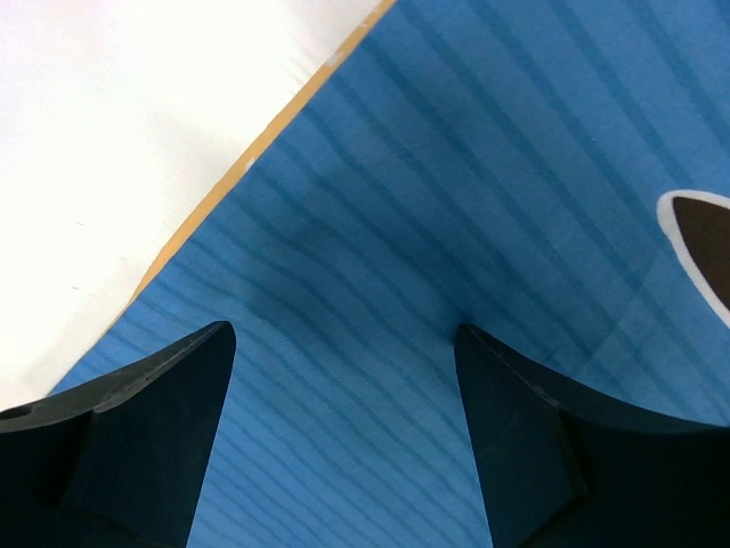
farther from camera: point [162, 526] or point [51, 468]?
point [162, 526]
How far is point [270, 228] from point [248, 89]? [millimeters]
42
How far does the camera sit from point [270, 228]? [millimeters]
144
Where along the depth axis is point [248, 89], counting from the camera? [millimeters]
125
